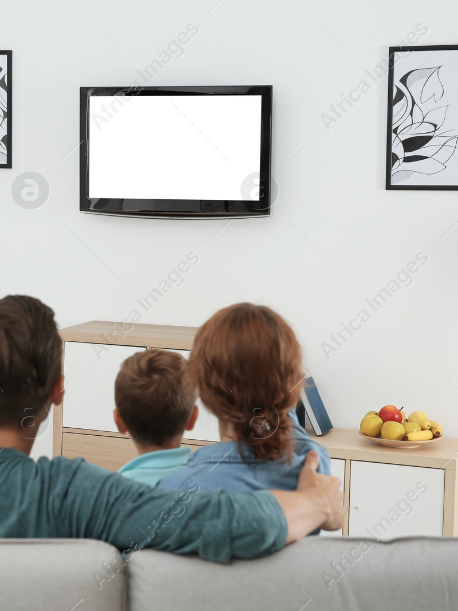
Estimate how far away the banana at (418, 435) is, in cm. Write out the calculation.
Edges: (404, 438), (433, 434)
Actual size ≈ 11.6 cm
Apparent size = sqrt((433 - 404)^2 + (438 - 434)^2) = 29 px
Focal length ≈ 760 px
Distance = focal length * actual size / apparent size = 760 * 11.6 / 29 = 304.0 cm
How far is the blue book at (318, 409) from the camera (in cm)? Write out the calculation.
Edges: (303, 379), (325, 433)
Actual size ≈ 24.3 cm
Apparent size = sqrt((325 - 303)^2 + (433 - 379)^2) = 58 px
Distance = focal length * actual size / apparent size = 760 * 24.3 / 58 = 318.4 cm
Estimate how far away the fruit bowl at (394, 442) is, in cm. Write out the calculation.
Edges: (358, 433), (439, 440)
Actual size ≈ 31.7 cm
Apparent size = sqrt((439 - 358)^2 + (440 - 433)^2) = 81 px
Distance = focal length * actual size / apparent size = 760 * 31.7 / 81 = 297.4 cm
